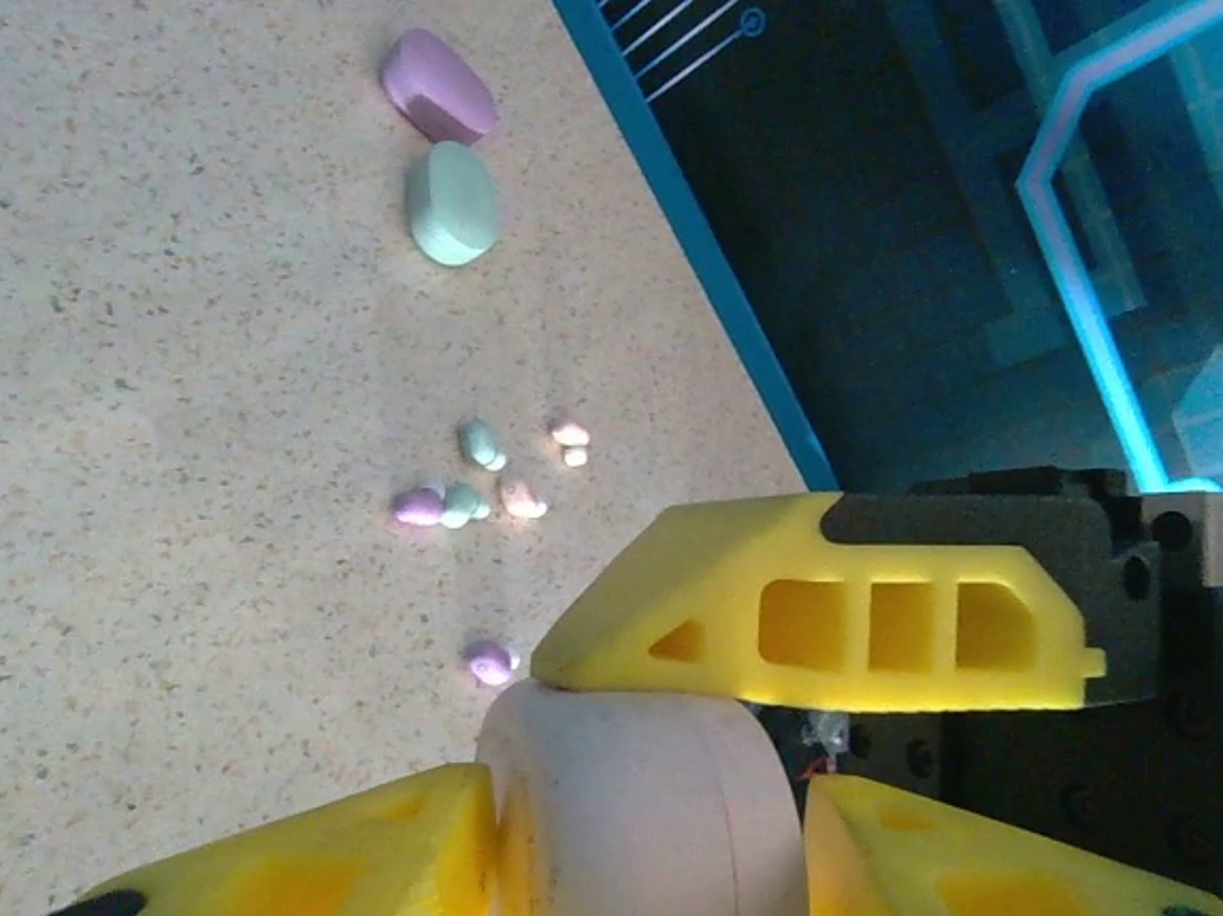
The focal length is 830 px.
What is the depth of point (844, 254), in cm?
60.1
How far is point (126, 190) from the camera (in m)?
0.31
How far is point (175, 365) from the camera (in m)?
0.30
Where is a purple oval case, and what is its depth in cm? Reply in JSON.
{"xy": [433, 86], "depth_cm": 40.7}
